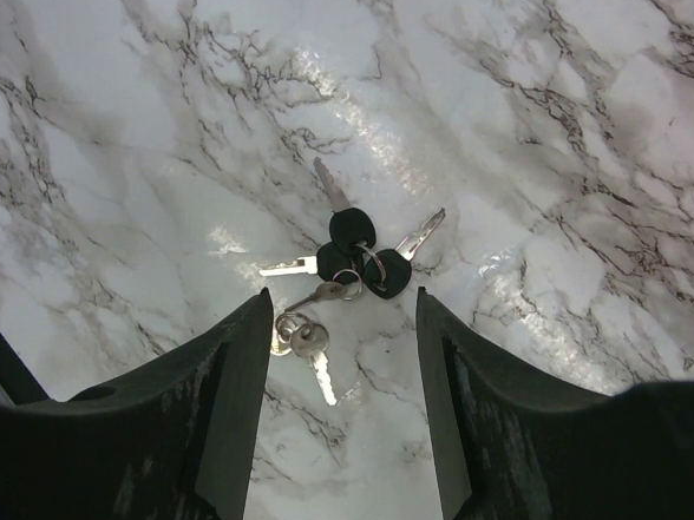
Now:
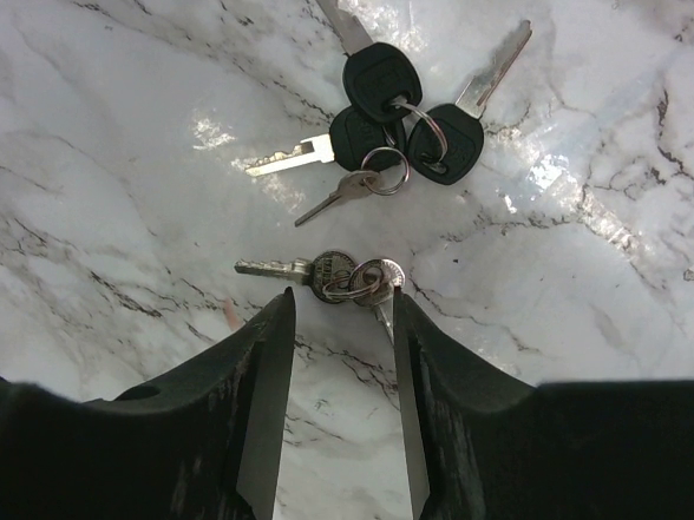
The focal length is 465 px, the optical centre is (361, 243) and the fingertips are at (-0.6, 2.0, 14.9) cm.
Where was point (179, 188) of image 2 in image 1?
[213, 276]
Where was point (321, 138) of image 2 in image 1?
[311, 258]
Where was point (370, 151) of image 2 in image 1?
[339, 271]
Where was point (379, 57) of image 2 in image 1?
[352, 216]
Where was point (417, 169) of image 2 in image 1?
[368, 286]
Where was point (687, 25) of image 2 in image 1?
[536, 224]
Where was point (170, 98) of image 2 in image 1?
[221, 219]
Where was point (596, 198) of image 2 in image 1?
[482, 321]
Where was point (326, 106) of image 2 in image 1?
[317, 239]
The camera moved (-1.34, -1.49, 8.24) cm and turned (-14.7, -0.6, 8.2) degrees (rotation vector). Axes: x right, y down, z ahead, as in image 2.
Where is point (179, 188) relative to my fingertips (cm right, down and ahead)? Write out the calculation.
Same point in image 1: (213, 276)
Lens distortion: small
With the camera's turn undone = (213, 276) rotated by (14.7, 0.6, -8.2) degrees = (215, 177)
Parallax in x = 215 - 179 = 36 px
Pixels from centre = 215 - 361 = -146 px
Depth = (focal length * move right - pixels from centre * move ahead) / parallax = (465 * (-1.34) - (-146) * 8.24) / 36 = (-623.1 - (-1203.04)) / 36 = 579.94 / 36 = 16.1 cm
Right of the camera = (x - centre x) * depth / focal length = (179 - 361) * 16.1 / 465 = -6.3 cm
Down from the camera = (y - centre y) * depth / focal length = (188 - 243) * 16.1 / 465 = -1.9 cm
From the fingertips = (right, down, depth) - fingertips = (-6.3, -1.9, 16.1) - (-0.6, 2.0, 14.9) = (-5.7, -3.9, 1.2) cm
Between the fingers? no
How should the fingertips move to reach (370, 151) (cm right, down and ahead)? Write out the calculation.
Same point in image 1: (339, 271)
Lens distortion: small
With the camera's turn undone = (339, 271) rotated by (14.7, 0.6, -8.2) degrees = (339, 153)
Parallax in x = 339 - 370 = -31 px
Pixels from centre = 339 - 361 = -22 px
Depth = (focal length * move right - pixels from centre * move ahead) / parallax = (465 * (-1.34) - (-22) * 8.24) / (-31) = (-623.1 - (-181.28)) / (-31) = -441.82 / (-31) = 14.3 cm
Right of the camera = (x - centre x) * depth / focal length = (370 - 361) * 14.3 / 465 = 0.3 cm
Down from the camera = (y - centre y) * depth / focal length = (151 - 243) * 14.3 / 465 = -2.8 cm
From the fingertips = (right, down, depth) - fingertips = (0.3, -2.8, 14.3) - (-0.6, 2.0, 14.9) = (0.9, -4.8, -0.6) cm
Between the fingers? no
